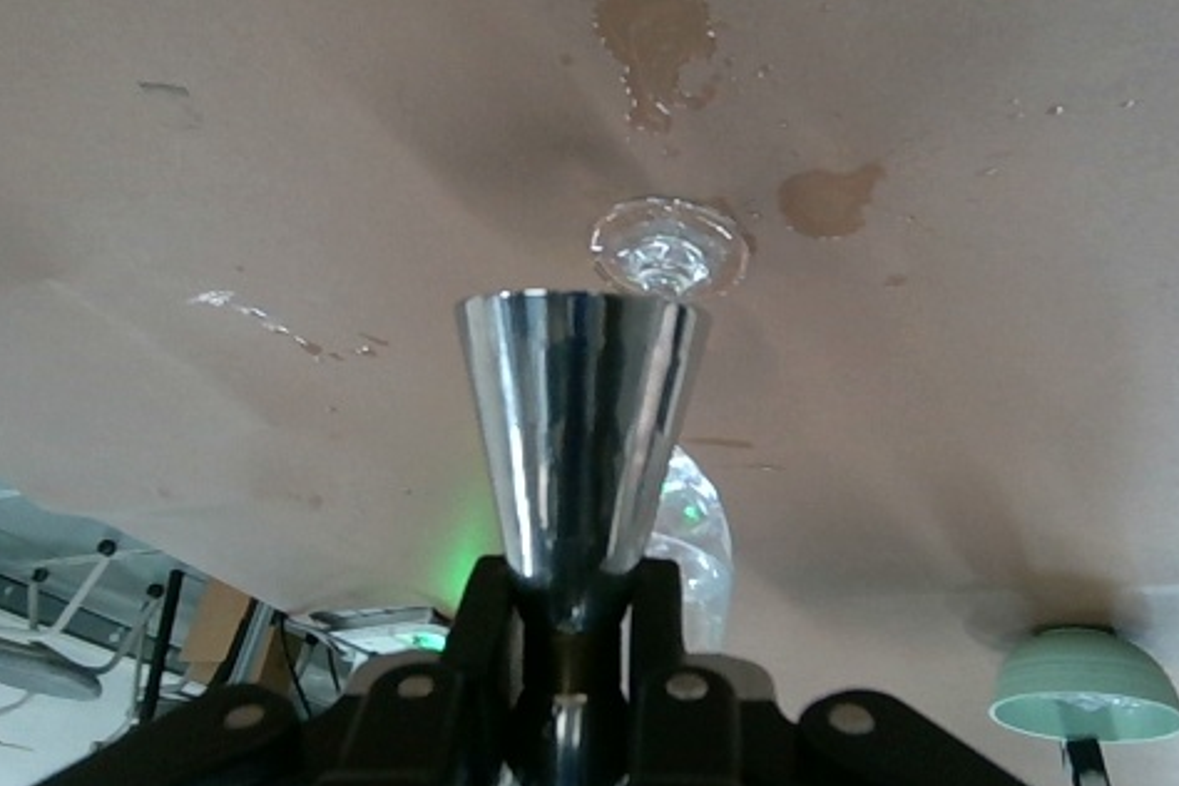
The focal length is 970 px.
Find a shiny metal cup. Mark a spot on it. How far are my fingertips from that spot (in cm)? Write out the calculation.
Where the fingertips would meet: pixel (574, 651), depth ≈ 16.4 cm
Shiny metal cup: pixel (580, 374), depth ≈ 13.4 cm
Ahead = object depth - fingertip depth = 13.4 - 16.4 = -3.0 cm
Right of the fingertips ≈ 0.3 cm
Down from the fingertips ≈ -5.0 cm
Distance = √(ahead² + right² + down²) = √((-3.0)² + 0.3² + (-5.0)²) = 5.8 cm
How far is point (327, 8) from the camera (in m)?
0.336
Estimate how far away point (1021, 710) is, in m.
0.762
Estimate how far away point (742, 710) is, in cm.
11.9
